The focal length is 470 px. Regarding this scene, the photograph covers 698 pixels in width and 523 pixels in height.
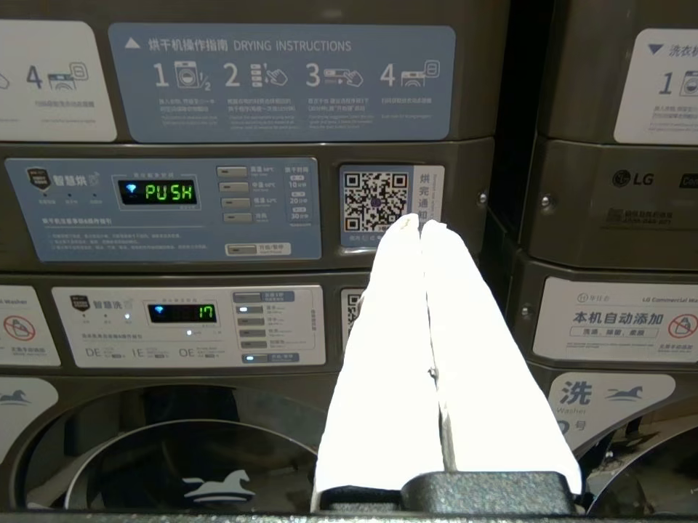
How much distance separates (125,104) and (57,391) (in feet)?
1.20

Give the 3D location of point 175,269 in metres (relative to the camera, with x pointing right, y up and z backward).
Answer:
(-0.173, -0.008, -0.490)

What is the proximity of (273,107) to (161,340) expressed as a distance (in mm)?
282

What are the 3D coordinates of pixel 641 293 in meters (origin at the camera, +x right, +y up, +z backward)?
(0.316, -0.035, -0.494)

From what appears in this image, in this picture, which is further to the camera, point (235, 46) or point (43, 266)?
point (43, 266)

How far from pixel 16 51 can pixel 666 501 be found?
0.94m

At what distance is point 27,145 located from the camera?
0.44 metres

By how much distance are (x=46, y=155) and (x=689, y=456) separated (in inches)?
33.33

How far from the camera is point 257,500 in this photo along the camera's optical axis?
68.0cm

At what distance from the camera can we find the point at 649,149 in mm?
425

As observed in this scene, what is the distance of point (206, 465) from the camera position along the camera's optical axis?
65.6 cm

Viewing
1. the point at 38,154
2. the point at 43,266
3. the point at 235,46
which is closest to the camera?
the point at 235,46

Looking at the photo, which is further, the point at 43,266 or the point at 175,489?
the point at 175,489

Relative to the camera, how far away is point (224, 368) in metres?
0.55

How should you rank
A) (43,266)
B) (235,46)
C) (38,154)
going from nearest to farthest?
1. (235,46)
2. (38,154)
3. (43,266)

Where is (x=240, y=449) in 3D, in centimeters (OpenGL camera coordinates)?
(-14.3, -25.0, -63.9)

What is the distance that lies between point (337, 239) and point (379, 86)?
15.0cm

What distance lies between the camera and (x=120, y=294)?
0.51 meters

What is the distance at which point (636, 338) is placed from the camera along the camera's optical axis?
0.52 meters

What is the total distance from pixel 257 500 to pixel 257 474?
52 millimetres

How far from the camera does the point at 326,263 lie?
0.49 meters

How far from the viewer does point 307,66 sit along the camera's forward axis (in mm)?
406

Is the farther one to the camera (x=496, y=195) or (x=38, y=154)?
(x=496, y=195)
